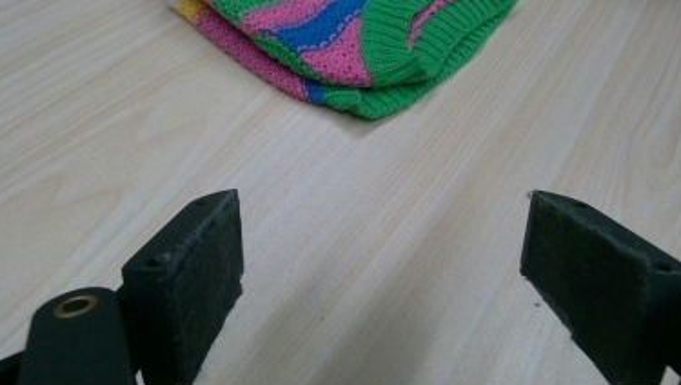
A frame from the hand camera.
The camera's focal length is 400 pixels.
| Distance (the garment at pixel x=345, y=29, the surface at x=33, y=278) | 0.150 meters |
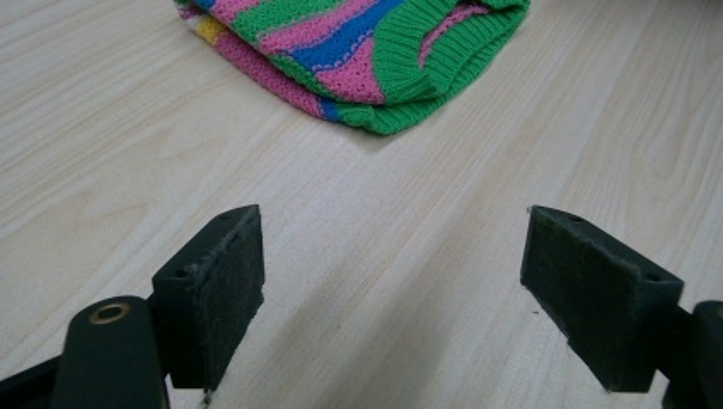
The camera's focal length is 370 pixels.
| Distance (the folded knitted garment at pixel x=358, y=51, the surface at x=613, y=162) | 0.128 meters |
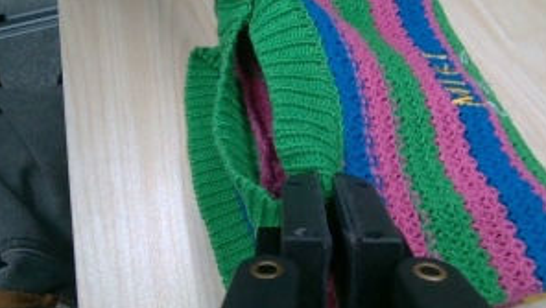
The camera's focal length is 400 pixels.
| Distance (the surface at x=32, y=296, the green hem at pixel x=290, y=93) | 0.235 meters |
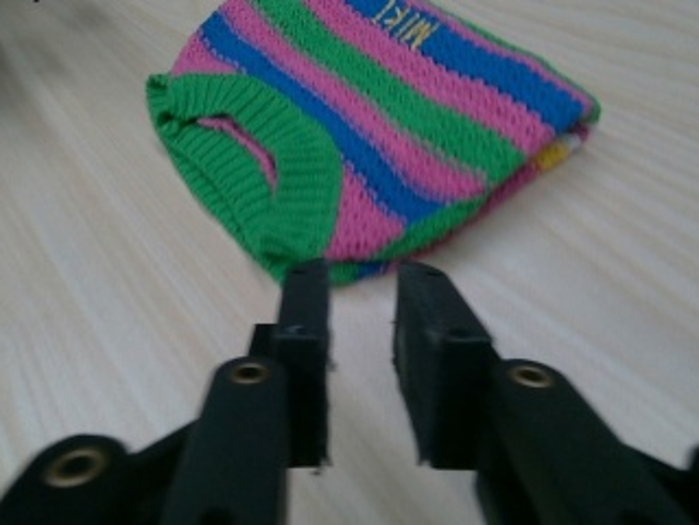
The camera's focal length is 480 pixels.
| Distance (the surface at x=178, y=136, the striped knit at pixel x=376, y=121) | 0.088 meters |
